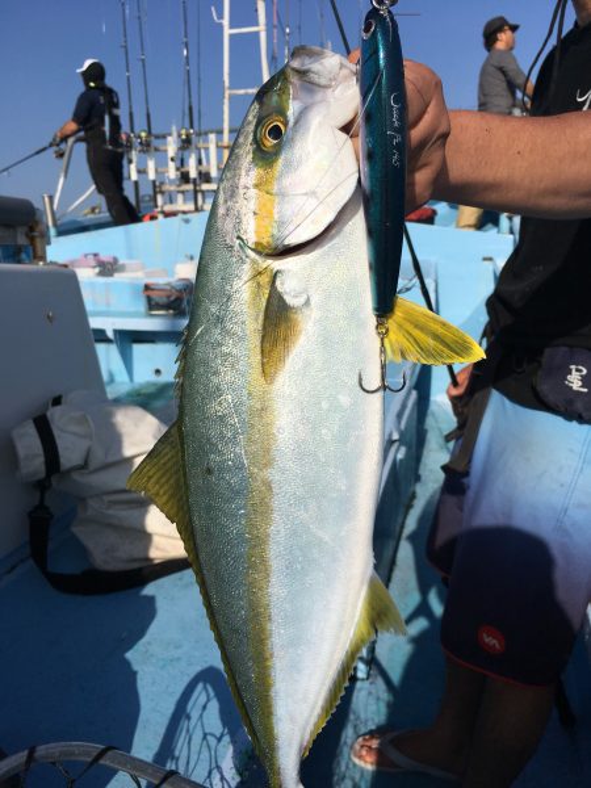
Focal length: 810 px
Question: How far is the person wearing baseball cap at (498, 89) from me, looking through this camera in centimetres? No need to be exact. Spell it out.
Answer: Four hundred ninety-five centimetres

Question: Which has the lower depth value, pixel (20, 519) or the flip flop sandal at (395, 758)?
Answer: The flip flop sandal at (395, 758)

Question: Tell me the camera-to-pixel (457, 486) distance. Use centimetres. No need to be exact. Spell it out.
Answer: One hundred fifty-nine centimetres

